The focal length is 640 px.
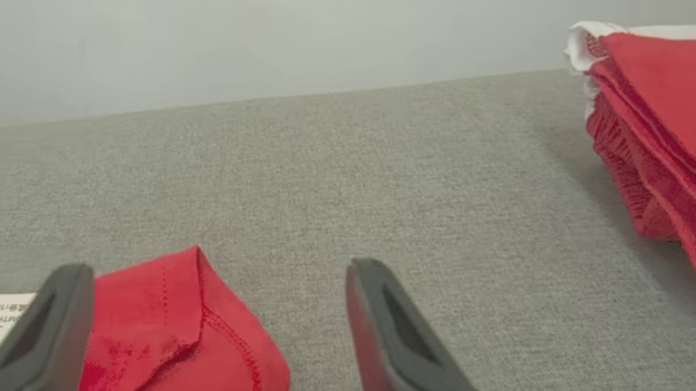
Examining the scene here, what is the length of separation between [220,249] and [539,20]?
1.297 ft

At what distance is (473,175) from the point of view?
0.297 meters

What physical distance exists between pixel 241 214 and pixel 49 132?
156 millimetres

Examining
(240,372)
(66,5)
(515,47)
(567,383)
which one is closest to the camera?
(240,372)

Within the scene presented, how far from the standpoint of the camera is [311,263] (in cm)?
24.0

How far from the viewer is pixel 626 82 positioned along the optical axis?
0.256m

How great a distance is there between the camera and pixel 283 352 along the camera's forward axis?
20.1cm

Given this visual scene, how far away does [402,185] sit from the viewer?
288 millimetres

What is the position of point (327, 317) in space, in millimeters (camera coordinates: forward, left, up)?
(215, 7, -42)

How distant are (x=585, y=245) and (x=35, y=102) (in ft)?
1.481

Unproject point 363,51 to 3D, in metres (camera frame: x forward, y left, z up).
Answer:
(0.538, -0.010, 0.117)

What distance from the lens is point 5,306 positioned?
0.197m

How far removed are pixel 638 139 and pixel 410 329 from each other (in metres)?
0.181

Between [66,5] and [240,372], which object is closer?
[240,372]

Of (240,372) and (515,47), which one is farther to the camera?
(515,47)

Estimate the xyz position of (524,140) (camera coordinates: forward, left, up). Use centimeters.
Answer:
(32.8, -8.3, 2.6)

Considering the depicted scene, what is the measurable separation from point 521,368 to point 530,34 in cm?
40.6

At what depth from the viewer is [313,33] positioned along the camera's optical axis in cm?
52.5

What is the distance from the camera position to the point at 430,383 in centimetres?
8.3

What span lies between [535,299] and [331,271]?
7.1 centimetres

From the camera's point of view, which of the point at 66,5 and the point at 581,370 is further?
the point at 66,5

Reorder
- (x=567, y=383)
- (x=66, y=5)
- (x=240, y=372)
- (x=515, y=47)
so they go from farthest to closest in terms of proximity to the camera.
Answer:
(x=515, y=47) > (x=66, y=5) > (x=567, y=383) > (x=240, y=372)

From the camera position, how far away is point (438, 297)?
0.226 m
